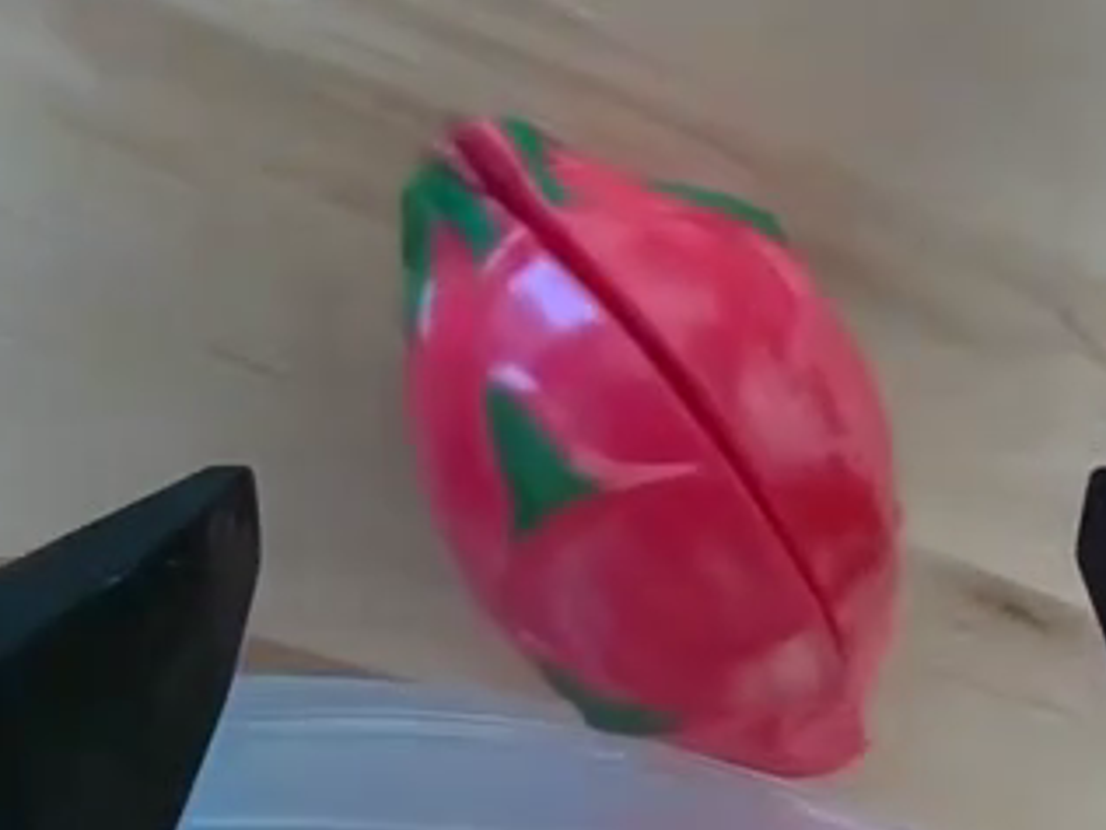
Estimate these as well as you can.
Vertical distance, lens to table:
14.0 centimeters
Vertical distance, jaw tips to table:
4.4 centimeters
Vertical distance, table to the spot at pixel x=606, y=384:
4.0 centimeters
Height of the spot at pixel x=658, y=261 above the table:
3.2 centimeters
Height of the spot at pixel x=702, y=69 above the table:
0.0 centimeters
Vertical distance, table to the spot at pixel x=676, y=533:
4.5 centimeters
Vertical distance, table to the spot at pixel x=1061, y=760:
0.0 centimeters
